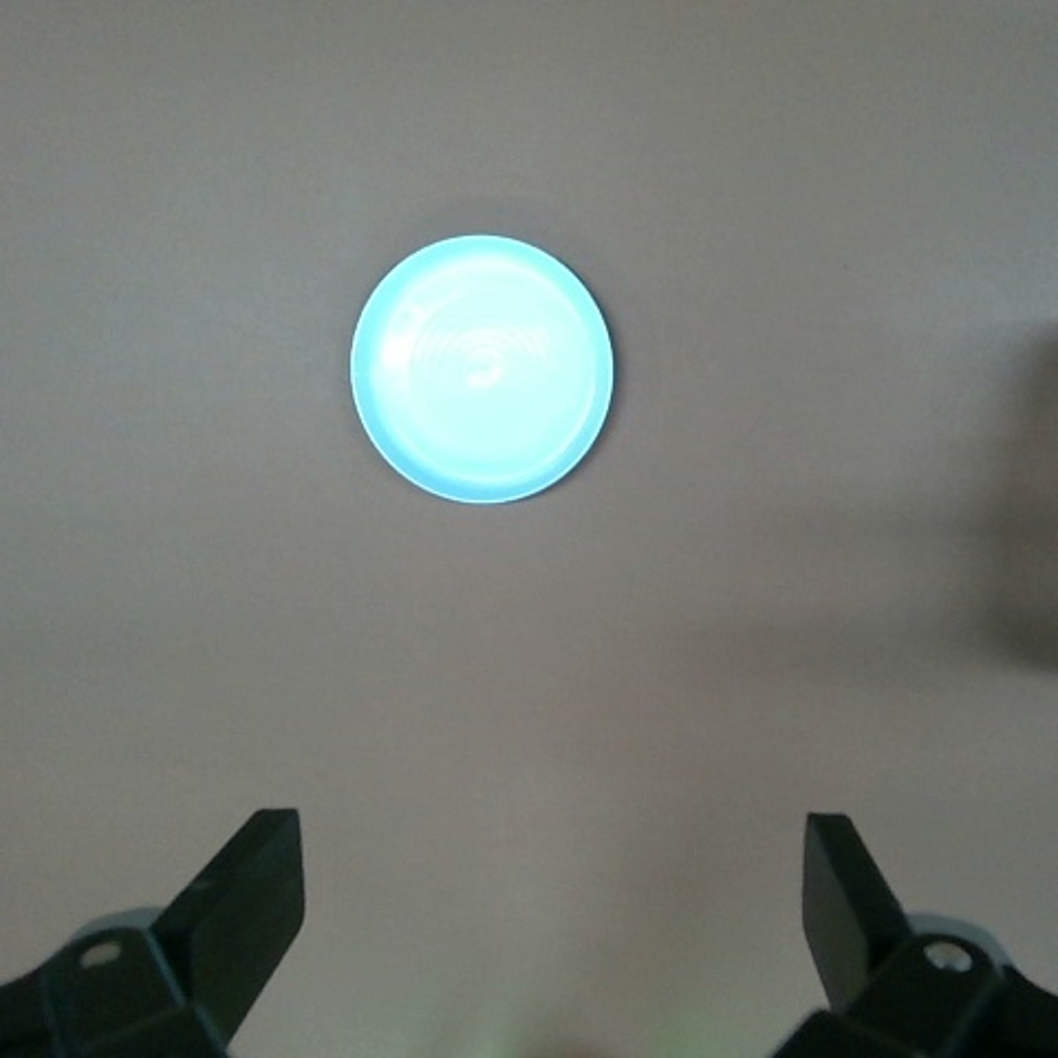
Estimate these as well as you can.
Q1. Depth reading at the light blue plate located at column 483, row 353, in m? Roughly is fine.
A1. 0.61 meters.

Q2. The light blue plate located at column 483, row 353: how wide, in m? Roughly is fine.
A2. 0.18 meters.

